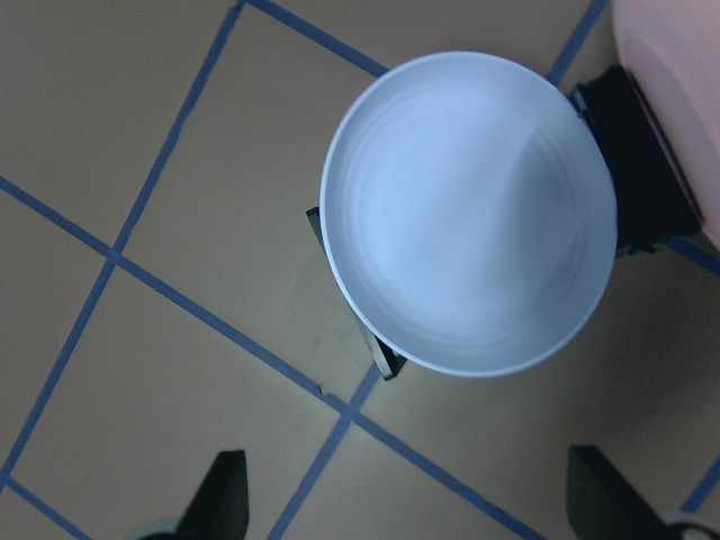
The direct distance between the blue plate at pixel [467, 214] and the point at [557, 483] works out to 22.1 cm.
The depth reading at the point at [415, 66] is 32.4 cm.
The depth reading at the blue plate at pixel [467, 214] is 36.4 cm.
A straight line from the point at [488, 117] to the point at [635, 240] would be 12.4 cm long.
